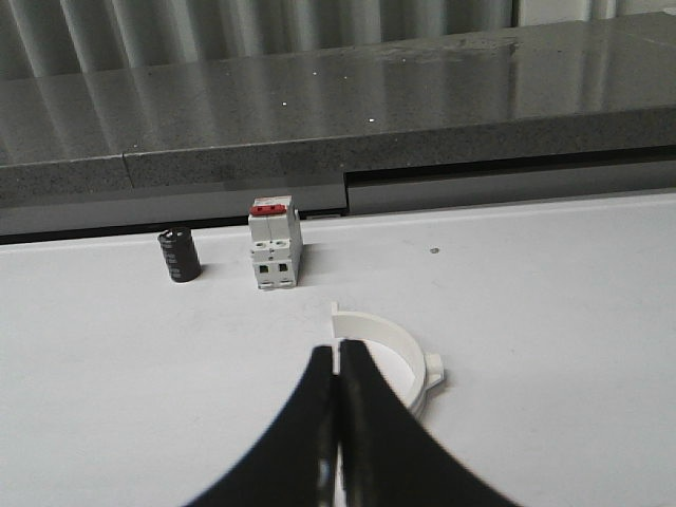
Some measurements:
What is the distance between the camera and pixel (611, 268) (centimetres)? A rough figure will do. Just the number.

45

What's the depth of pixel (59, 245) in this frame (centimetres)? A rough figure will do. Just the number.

60

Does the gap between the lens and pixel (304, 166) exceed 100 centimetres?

nope

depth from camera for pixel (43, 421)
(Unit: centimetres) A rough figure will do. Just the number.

36

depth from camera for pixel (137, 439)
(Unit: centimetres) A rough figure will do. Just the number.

34

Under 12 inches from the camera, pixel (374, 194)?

nope

